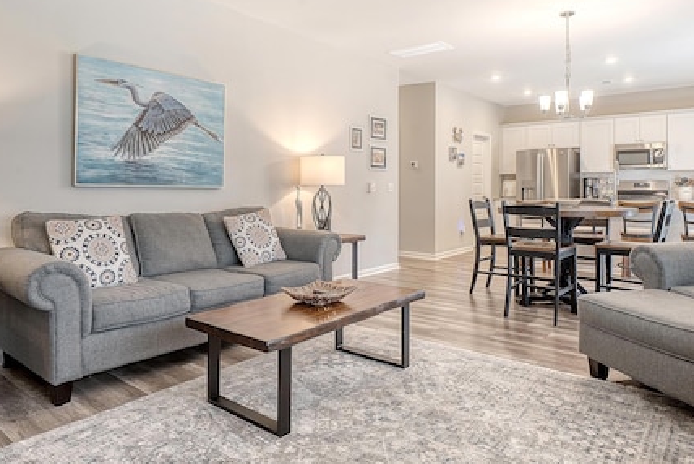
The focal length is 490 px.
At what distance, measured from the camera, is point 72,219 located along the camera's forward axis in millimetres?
3027

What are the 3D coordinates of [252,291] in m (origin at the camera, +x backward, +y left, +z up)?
(-3.32, 0.62, -0.38)

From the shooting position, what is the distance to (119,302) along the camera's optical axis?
265cm

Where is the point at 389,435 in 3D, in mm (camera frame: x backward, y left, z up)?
(-2100, -182, -835)

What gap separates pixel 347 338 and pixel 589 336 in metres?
1.52

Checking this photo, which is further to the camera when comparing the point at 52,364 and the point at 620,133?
the point at 620,133

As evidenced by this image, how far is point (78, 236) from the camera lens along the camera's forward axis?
2.92m

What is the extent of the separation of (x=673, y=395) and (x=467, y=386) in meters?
0.91

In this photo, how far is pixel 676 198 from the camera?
7.09m

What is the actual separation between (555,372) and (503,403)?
56 centimetres

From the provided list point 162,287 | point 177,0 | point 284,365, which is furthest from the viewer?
point 177,0

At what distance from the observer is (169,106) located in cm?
373

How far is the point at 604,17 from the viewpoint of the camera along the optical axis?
4.12 metres

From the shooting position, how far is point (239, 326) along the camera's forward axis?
2205mm

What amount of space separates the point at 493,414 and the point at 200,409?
4.42ft

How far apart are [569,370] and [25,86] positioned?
364 centimetres

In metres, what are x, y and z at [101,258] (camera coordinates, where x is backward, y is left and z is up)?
(-2.94, 1.42, -0.15)

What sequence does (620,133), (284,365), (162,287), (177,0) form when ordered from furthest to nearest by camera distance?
(620,133) > (177,0) > (162,287) > (284,365)

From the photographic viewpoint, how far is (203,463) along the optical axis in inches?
76.3

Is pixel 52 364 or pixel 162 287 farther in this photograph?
pixel 162 287

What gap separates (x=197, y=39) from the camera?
392 centimetres

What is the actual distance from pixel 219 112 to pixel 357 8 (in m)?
1.47

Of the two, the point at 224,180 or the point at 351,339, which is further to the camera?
the point at 224,180
